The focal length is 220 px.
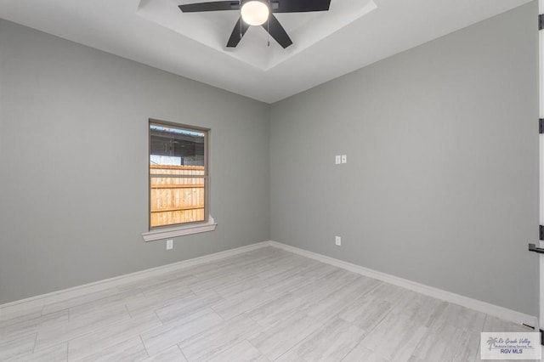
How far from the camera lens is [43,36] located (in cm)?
230

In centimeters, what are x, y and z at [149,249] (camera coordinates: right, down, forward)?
(-160, 89, 294)

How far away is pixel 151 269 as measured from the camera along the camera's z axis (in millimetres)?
2934

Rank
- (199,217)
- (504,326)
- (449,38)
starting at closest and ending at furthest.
(504,326)
(449,38)
(199,217)

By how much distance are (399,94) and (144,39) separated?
2938 millimetres

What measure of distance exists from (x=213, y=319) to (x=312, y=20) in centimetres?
322

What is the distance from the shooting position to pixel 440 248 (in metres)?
2.36

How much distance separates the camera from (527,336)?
5.84 feet

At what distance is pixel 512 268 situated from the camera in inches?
77.8

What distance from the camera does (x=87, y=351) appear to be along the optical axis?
1.63m

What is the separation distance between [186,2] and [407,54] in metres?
2.49

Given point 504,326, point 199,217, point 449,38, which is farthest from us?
point 199,217

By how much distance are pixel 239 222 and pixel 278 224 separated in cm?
77

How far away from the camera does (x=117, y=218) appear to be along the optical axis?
271cm

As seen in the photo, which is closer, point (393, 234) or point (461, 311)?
point (461, 311)

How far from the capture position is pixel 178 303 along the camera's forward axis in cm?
228

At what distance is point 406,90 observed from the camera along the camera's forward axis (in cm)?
261

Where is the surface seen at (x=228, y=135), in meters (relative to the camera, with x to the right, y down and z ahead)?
(-0.73, -0.76, 3.77)

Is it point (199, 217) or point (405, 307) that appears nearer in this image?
point (405, 307)

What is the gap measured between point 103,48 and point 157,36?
2.48 ft

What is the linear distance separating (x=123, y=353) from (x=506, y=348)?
9.15 ft

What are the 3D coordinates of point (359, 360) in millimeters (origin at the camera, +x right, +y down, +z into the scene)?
(596, 1230, 1538)
